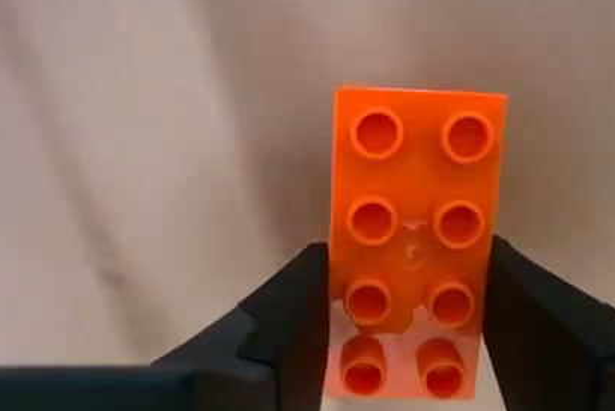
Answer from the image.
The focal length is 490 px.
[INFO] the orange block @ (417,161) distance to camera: 94 millimeters
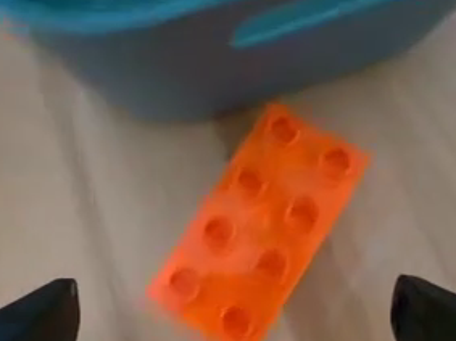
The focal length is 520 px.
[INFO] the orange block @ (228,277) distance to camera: 138 millimeters
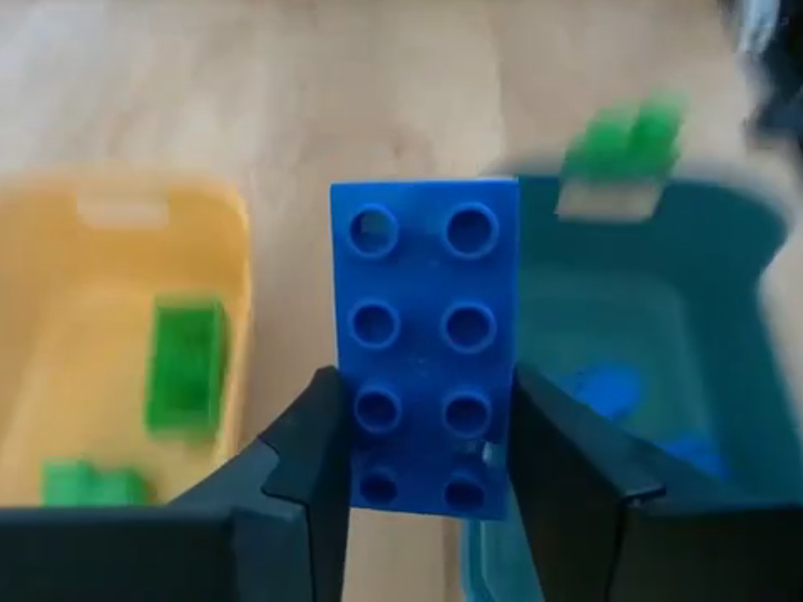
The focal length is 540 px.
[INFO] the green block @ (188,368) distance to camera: 251 millimeters
